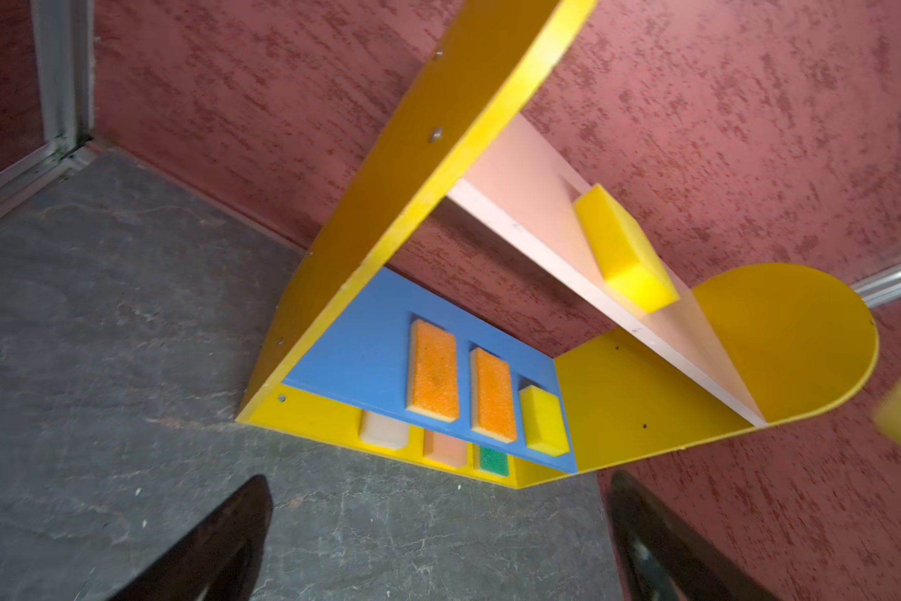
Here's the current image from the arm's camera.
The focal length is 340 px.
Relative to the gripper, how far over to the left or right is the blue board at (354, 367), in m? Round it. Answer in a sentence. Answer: To be in line with the blue board at (354, 367), the fingertips should slide 0.09 m left.
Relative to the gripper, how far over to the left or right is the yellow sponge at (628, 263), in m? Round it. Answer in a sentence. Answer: To be in line with the yellow sponge at (628, 263), the fingertips should slide 0.14 m right.
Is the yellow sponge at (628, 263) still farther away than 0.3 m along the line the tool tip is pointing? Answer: Nope.
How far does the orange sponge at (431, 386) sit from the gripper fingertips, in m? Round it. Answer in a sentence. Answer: The separation between the fingertips and the orange sponge at (431, 386) measures 0.33 m.
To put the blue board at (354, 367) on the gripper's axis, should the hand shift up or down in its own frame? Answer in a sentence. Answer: To aim directly at the blue board at (354, 367), the end effector must shift, in its own frame, down.
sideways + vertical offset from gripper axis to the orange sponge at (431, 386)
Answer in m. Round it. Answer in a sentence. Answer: The in-plane displacement from the gripper axis to the orange sponge at (431, 386) amounts to 0.01 m left and 0.20 m down.
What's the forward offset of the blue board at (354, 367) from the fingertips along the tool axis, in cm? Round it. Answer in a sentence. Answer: Counting only the direction the gripper points, the blue board at (354, 367) is ahead of the jaw tips by 26 cm.
